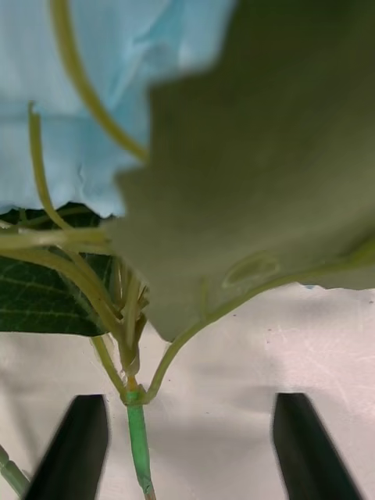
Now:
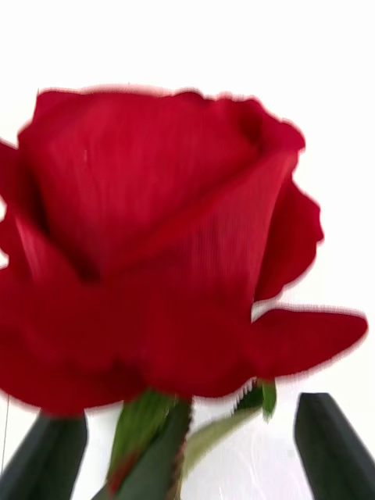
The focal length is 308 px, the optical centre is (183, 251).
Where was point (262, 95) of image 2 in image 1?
out of view
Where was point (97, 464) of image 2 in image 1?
out of view
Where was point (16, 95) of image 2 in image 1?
out of view
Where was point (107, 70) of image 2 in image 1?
out of view
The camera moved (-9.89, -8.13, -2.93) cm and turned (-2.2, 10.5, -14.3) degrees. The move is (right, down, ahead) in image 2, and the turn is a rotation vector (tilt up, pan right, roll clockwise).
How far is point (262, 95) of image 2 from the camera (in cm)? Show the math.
Same point in image 1: out of view, so can't triangulate
Depth ≈ 10.4 cm
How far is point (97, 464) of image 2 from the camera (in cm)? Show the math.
Same point in image 1: out of view, so can't triangulate
Depth ≈ 13.6 cm
